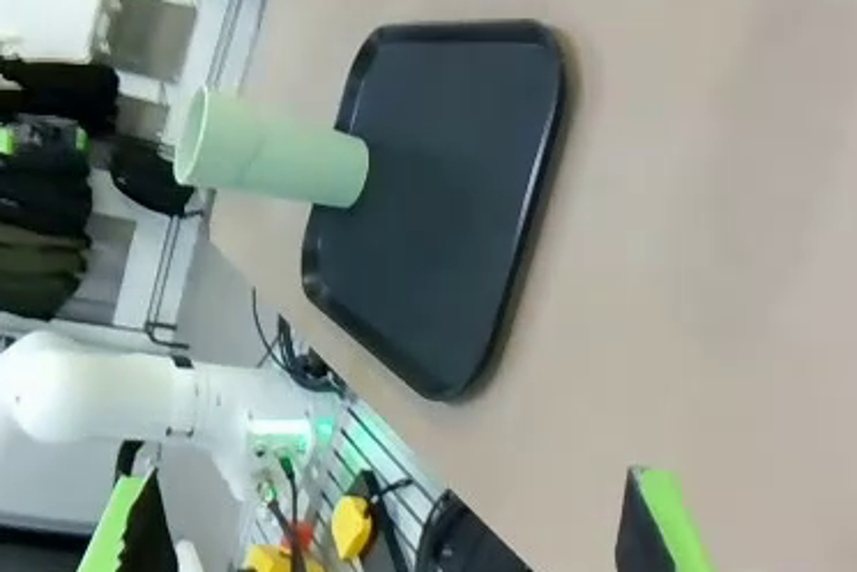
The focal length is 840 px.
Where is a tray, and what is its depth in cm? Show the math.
Position in the image: (452, 104)
Endpoints: (382, 360), (478, 23)
Span in the image = √((478 - 382)² + (360 - 23)²) = 350 px
Actual span ≈ 26.3 cm
Depth = focal length · actual span / span in the image = 840 · 26.3 / 350 = 63.1 cm
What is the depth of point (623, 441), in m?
0.41
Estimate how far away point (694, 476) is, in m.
0.37
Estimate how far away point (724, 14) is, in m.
0.40
